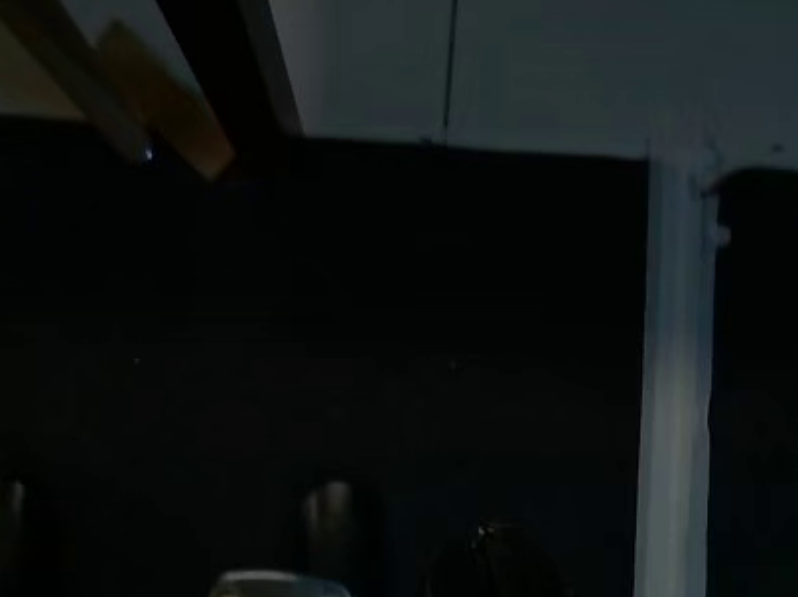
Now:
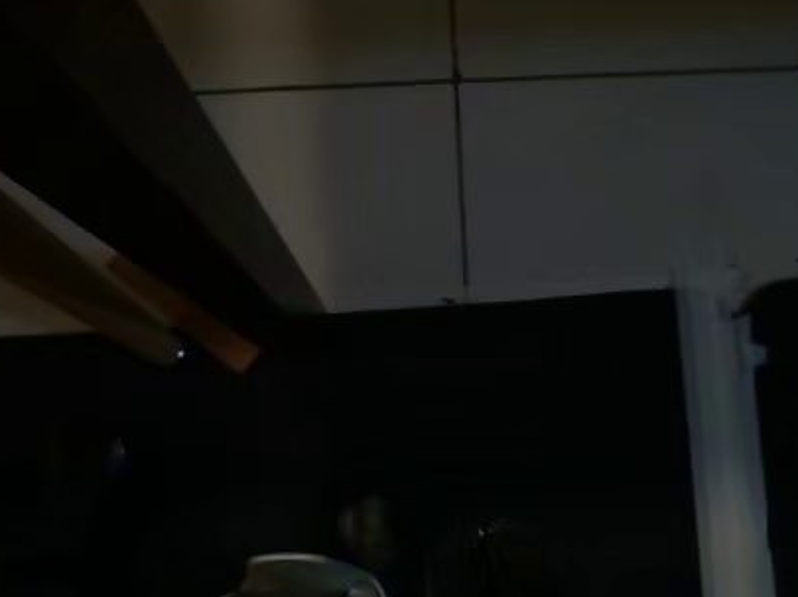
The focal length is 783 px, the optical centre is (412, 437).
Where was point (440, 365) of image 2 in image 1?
[410, 202]
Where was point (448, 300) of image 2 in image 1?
[426, 139]
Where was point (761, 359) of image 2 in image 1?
[724, 241]
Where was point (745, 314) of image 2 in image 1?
[714, 195]
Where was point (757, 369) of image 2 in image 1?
[719, 250]
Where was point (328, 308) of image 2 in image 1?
[306, 130]
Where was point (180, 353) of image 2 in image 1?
[149, 155]
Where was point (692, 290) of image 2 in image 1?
[666, 164]
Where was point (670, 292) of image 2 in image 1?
[645, 163]
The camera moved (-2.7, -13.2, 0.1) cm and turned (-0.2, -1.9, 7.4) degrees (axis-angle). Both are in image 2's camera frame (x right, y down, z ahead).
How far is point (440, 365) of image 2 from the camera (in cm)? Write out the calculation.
Same point in image 1: (410, 202)
Lens distortion: small
Without the rotation = (410, 202) rotated by (0.2, 1.9, -7.4) degrees = (405, 200)
Shift in y = 200 − 365 = -165 px
Pixels from centre = 200 − 437 = -237 px
Depth = (focal length × move down − pixels from centre × move ahead) / shift = (783 × (-13.2) − (-237) × 0.1) / (-165) = (-10335.6 − (-23.7)) / (-165) = -10311.9 / (-165) = 62.5 cm
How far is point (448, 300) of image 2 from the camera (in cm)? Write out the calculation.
Same point in image 1: (426, 139)
Lens distortion: small
Without the rotation = (426, 139) rotated by (0.2, 1.9, -7.4) degrees = (413, 135)
Shift in y = 135 − 300 = -165 px
Pixels from centre = 135 − 437 = -302 px
Depth = (focal length × move down − pixels from centre × move ahead) / shift = (783 × (-13.2) − (-302) × 0.1) / (-165) = (-10335.6 − (-30.2)) / (-165) = -10305.4 / (-165) = 62.5 cm
